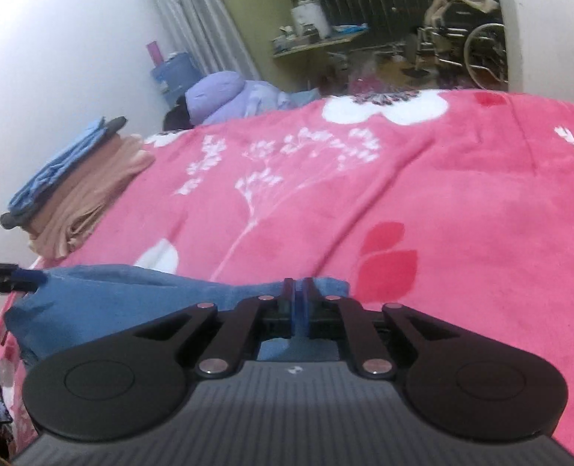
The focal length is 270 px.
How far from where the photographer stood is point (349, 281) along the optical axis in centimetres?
19.6

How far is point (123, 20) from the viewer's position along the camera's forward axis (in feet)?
3.254

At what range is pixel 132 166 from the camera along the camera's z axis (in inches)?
20.00

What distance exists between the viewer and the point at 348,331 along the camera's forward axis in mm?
75

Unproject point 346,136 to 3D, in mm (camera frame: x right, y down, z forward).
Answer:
(74, -121, 332)

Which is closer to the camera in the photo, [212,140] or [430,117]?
[430,117]

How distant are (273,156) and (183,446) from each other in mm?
352

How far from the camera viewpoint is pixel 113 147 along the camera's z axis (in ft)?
1.517

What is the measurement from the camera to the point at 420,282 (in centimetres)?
17.5

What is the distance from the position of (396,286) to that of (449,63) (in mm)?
1847

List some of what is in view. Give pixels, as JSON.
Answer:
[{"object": "jeans", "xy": [123, 299]}]

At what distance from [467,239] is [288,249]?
0.482 feet

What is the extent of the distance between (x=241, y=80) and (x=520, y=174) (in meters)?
0.907

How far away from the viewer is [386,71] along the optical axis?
1.577 meters

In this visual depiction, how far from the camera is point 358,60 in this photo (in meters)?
1.700

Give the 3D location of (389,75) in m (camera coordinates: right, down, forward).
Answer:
(0.693, -1.067, 1.582)

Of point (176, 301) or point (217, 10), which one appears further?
point (217, 10)

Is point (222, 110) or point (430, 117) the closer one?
point (430, 117)
